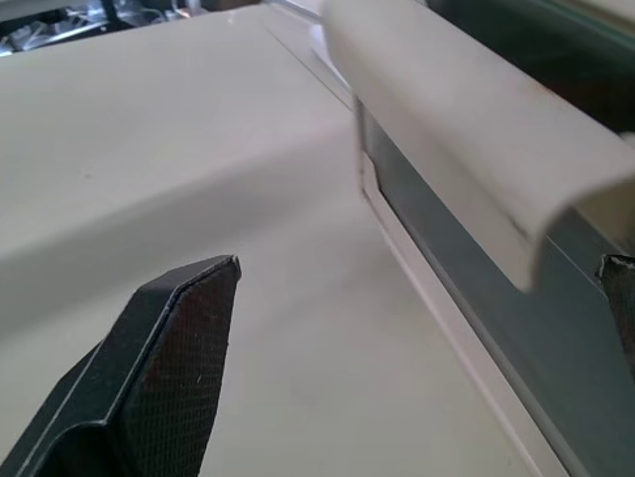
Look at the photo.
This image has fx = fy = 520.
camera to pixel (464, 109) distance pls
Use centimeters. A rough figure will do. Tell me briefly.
Looking through the camera, pixel (464, 109) is about 11 centimeters away.
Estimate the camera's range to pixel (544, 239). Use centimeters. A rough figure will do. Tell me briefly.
The z-distance from the camera to pixel (544, 239) is 9 centimeters.
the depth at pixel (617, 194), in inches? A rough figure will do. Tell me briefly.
Pixel (617, 194) is at a depth of 4 inches.
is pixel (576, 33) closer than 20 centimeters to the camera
Yep.
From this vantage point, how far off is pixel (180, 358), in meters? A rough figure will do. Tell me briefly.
Seen from the camera, pixel (180, 358) lies at a depth of 0.07 meters.
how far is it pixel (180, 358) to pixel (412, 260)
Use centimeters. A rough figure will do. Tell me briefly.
The vector from pixel (180, 358) to pixel (412, 260) has a length of 21 centimeters.
